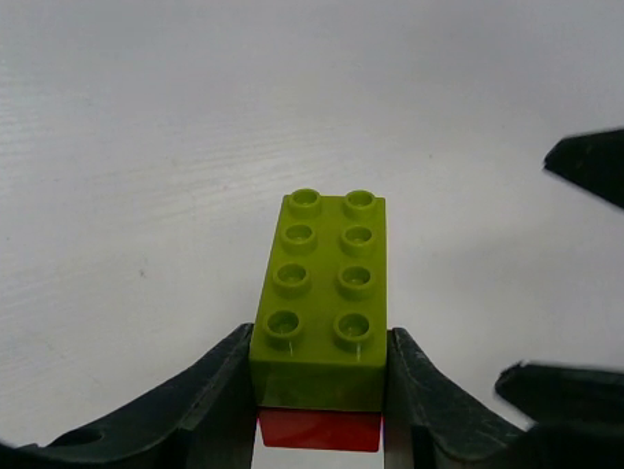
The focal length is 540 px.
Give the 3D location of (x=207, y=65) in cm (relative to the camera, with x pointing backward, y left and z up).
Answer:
(-30.0, 5.6, 9.1)

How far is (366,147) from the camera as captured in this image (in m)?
0.35

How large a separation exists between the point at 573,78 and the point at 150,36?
339mm

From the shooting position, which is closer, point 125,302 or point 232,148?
point 125,302

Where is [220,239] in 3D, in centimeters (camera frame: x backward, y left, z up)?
(-29.9, 5.0, -0.3)

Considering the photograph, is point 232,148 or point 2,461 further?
point 232,148

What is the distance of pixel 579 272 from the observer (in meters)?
0.44

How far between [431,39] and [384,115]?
6.9 centimetres

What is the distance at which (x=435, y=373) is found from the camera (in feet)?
0.34

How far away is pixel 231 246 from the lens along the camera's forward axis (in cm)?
30.2

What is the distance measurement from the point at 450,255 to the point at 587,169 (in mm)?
193

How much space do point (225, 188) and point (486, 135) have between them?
8.03 inches

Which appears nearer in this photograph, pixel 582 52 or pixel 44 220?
pixel 44 220

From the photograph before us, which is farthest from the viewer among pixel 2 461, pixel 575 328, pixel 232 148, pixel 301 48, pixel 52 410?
pixel 575 328

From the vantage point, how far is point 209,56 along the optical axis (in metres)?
0.30

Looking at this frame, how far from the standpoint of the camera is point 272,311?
12.6 centimetres

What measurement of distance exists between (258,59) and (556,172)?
187mm

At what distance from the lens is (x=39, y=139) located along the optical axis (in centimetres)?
26.2

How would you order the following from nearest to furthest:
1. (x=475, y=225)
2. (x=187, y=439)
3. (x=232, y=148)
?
(x=187, y=439) < (x=232, y=148) < (x=475, y=225)

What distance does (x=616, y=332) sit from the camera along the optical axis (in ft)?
1.51

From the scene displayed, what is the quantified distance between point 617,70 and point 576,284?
196 millimetres

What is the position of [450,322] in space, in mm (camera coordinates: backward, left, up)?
(-373, -99, -63)

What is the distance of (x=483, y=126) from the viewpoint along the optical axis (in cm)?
39.3
